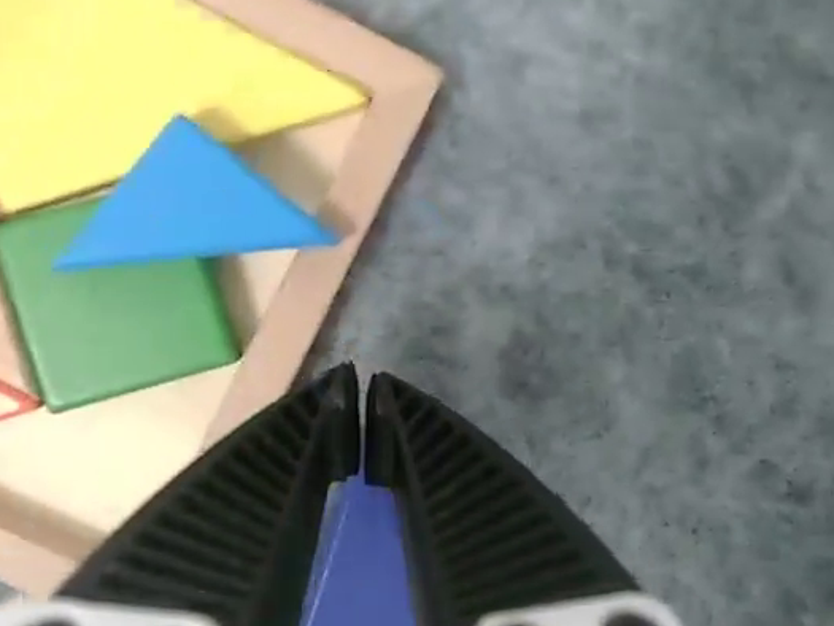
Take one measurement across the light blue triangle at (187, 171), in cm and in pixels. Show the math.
Actual size ≈ 2.4 cm
Opposite edges: (183, 117), (195, 257)
Size in the image = √((195 - 183)² + (257 - 117)²) = 141 px
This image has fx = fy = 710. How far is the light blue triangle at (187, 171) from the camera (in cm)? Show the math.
Depth = focal length · actual size / size in the image = 710 · 2.4 / 141 = 12.1 cm
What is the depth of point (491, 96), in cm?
14.1
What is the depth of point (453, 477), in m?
0.102
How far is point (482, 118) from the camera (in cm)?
14.1
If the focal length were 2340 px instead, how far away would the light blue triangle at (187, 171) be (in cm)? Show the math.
Depth = focal length · actual size / size in the image = 2340 · 2.4 / 141 = 39.8 cm
